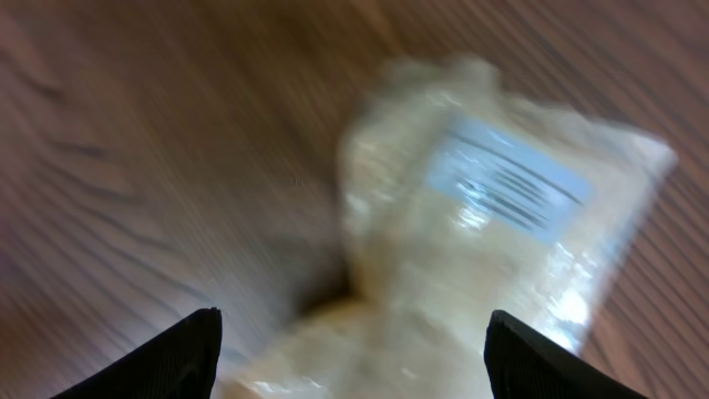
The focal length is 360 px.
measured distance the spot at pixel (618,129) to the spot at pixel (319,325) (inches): 7.2
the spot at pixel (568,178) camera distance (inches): 7.2
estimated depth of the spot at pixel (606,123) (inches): 7.1
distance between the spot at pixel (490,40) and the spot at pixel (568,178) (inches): 3.2
